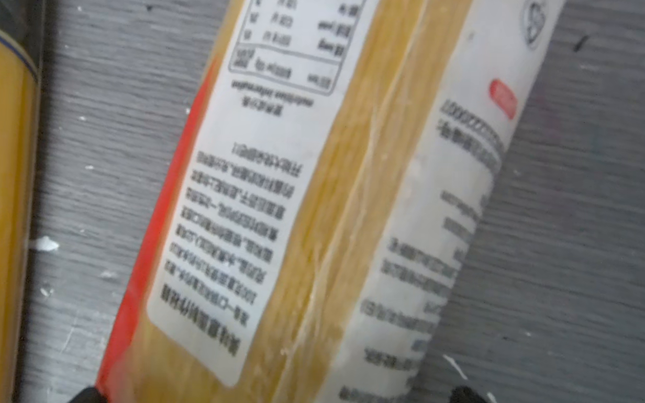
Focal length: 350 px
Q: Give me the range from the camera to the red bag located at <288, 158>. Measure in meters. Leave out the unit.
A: 0.076
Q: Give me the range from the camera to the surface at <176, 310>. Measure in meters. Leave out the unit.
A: 0.081
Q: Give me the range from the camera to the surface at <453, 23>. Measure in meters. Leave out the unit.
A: 0.077
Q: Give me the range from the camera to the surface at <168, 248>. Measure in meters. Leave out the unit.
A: 0.085
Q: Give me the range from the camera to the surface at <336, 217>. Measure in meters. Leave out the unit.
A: 0.073
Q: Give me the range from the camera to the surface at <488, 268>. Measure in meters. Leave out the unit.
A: 0.112
